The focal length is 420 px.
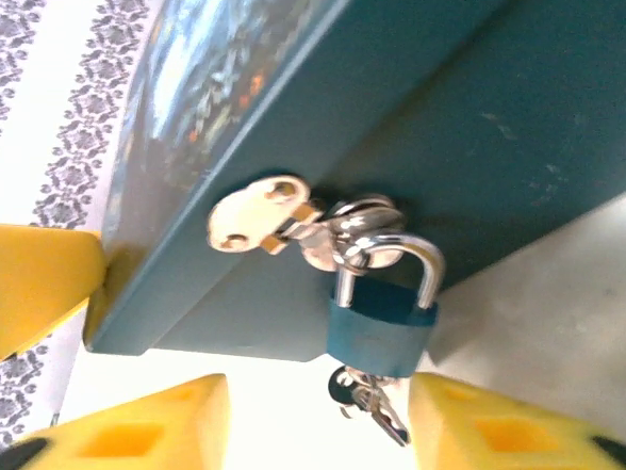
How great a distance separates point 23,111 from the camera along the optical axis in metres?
0.616

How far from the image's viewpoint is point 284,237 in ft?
0.254

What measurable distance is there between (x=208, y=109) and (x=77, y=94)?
70.5 cm

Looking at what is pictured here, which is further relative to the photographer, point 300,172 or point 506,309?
point 506,309

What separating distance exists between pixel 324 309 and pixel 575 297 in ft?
0.208

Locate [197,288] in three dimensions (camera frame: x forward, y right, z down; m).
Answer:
(0.089, -0.025, 0.011)

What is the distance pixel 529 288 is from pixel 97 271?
0.111 meters

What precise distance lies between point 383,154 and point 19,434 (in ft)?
2.541

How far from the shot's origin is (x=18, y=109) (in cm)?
61.3

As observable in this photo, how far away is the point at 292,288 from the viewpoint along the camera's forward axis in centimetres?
10.9

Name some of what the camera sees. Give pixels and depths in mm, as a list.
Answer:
- padlock (381, 333): 92 mm
- key (371, 404): 118 mm
- silver hasp (258, 215): 68 mm

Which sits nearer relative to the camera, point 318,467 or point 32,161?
point 318,467

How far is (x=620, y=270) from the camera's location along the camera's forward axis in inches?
3.16

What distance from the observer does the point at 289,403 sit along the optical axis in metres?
0.159

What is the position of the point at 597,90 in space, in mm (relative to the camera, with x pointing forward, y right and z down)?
(63, 44, -22)

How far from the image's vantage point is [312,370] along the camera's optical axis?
0.152 meters

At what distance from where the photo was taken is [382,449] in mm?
117

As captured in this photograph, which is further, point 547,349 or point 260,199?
point 547,349
